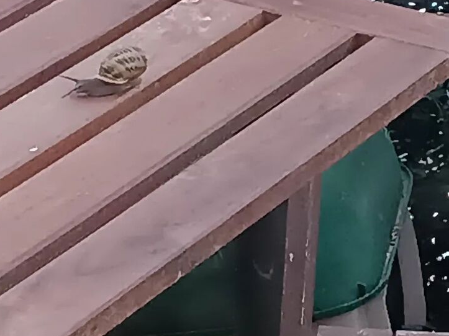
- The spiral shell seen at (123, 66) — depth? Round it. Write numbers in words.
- One hundred two centimetres.
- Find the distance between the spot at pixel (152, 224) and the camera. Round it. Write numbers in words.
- Ninety-one centimetres.
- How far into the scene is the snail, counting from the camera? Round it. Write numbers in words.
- One hundred one centimetres.
